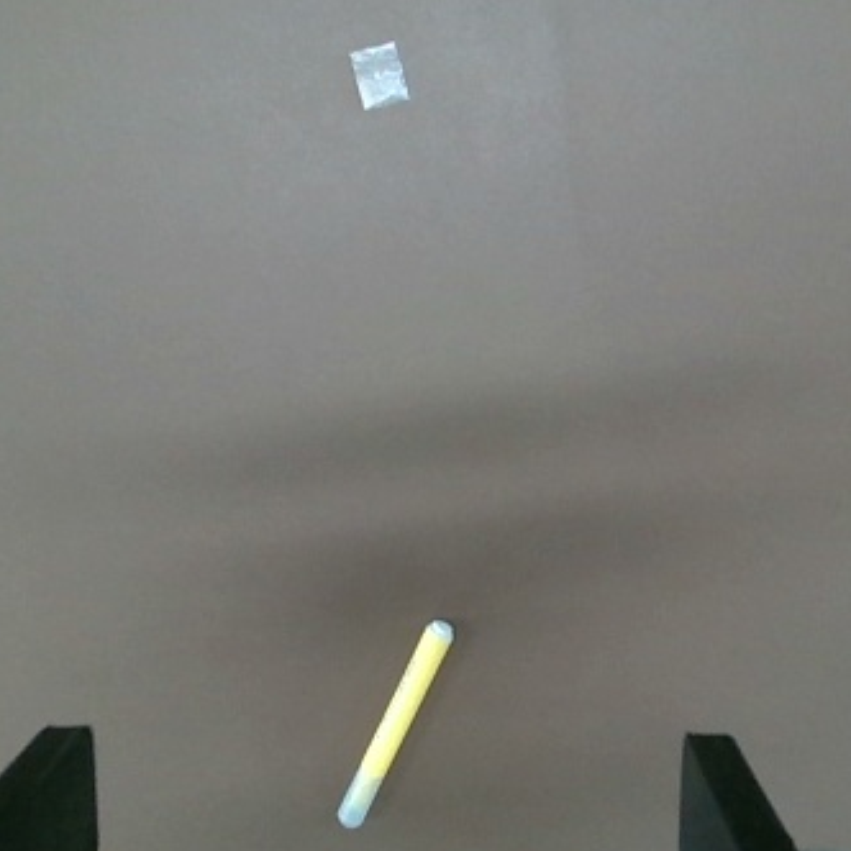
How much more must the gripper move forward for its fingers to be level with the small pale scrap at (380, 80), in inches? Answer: The gripper's remaining advance to be level with the small pale scrap at (380, 80) is 14.2 inches.
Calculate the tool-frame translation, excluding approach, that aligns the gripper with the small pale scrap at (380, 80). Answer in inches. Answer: Aligning the claw with the small pale scrap at (380, 80) in the gripper's own frame takes 1.1 inches to the left and 7.2 inches up.
